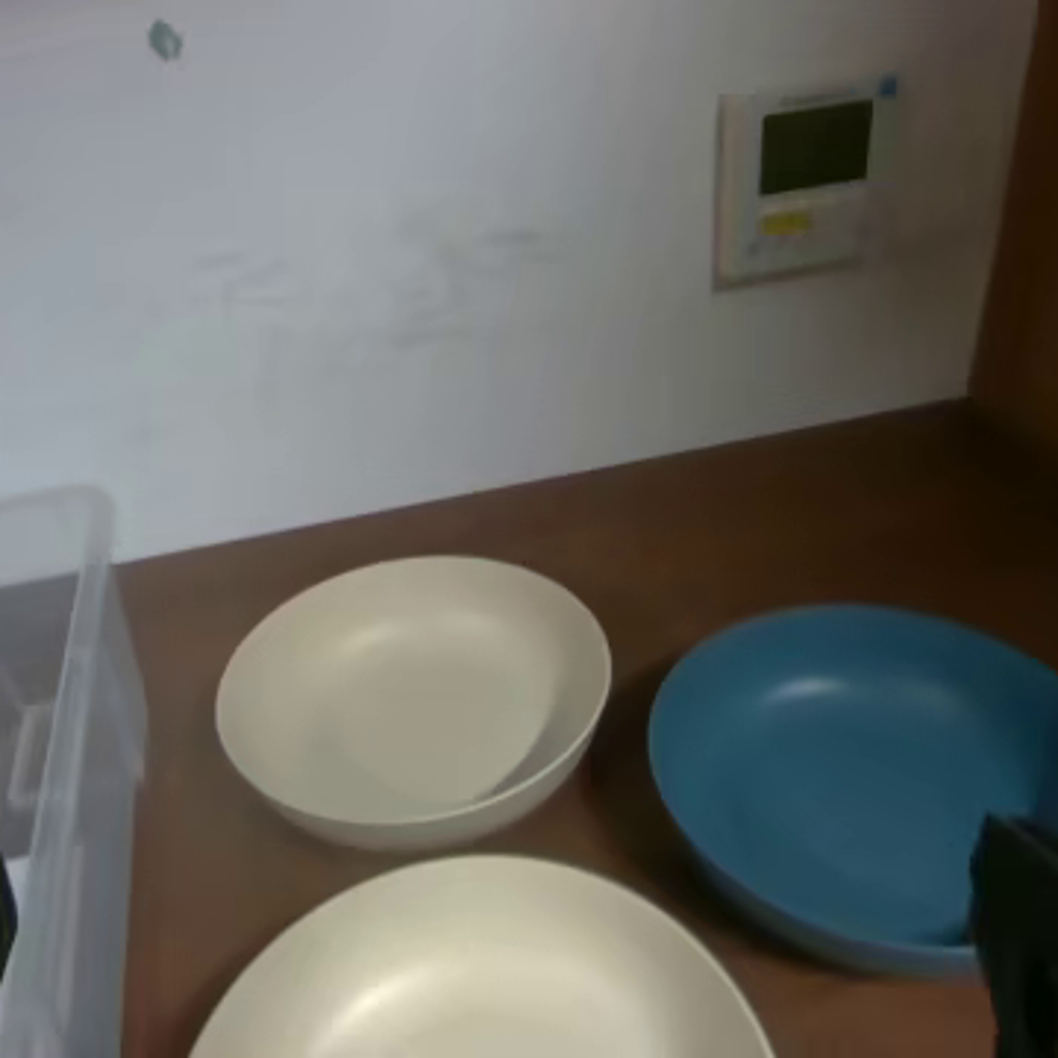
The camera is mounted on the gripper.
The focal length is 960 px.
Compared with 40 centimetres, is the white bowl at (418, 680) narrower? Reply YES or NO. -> YES
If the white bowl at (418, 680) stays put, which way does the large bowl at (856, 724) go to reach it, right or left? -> left
